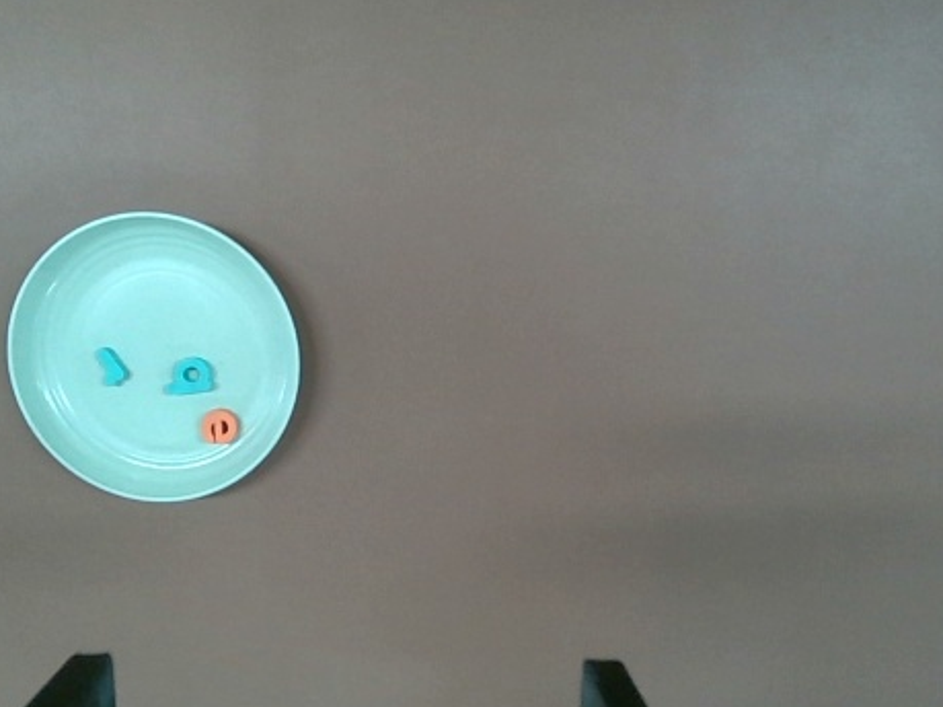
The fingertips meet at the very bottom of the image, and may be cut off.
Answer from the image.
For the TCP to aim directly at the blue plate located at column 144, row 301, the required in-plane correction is 168mm left and 74mm up.
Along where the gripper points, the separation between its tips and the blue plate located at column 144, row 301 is 399mm.
